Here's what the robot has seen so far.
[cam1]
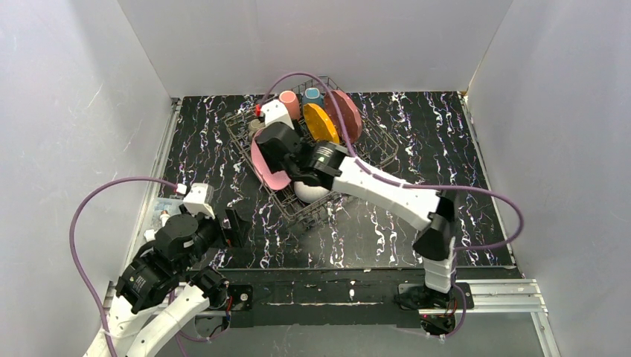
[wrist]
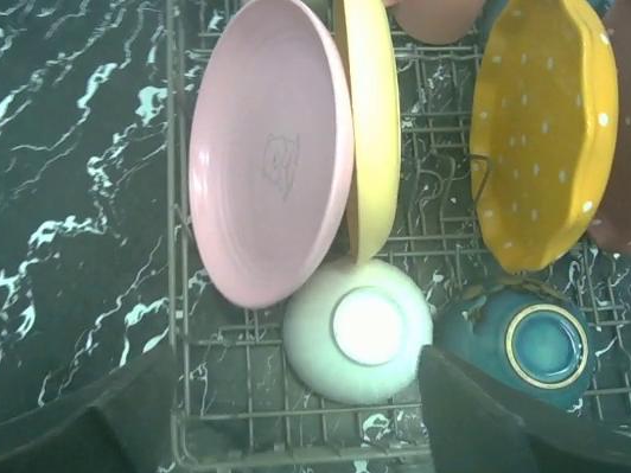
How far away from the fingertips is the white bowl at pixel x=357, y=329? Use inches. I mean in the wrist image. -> 8.3 in
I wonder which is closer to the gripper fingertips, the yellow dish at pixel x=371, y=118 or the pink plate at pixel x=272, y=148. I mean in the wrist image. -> The yellow dish
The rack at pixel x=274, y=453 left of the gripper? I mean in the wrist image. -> Yes
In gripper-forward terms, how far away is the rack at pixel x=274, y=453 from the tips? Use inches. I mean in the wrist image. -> 3.2 in
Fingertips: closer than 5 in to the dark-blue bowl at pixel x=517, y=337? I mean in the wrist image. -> No
